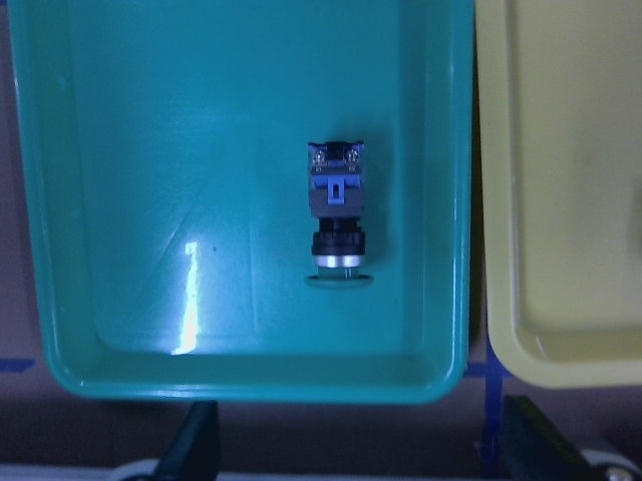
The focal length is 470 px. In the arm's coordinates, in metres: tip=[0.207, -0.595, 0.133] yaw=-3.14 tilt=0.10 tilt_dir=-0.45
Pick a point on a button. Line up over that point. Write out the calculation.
Button: pixel (337, 214)
Where the gripper would land: (361, 320)
Error right in the picture ~ -0.010 m
Error up in the picture ~ 0.065 m
Picture right, in the arm's axes = (cos(yaw), sin(yaw)) = (cos(-3.14), sin(-3.14)) = (-1.000, -0.002)
Picture up, in the arm's axes = (-sin(yaw), cos(yaw)) = (0.002, -1.000)
Move = error right * picture right + error up * picture up = -0.010 * (-1.000, -0.002) + 0.065 * (0.002, -1.000) = (0.010, -0.065) m
Goal = tip + move = (0.207, -0.595) + (0.010, -0.065) = (0.217, -0.660) m
Distance to move = sqrt(0.010**2 + (-0.065)**2) = 0.066 m
Lined up to begin with (within 0.02 m)? 0.066 >= 0.02, so no
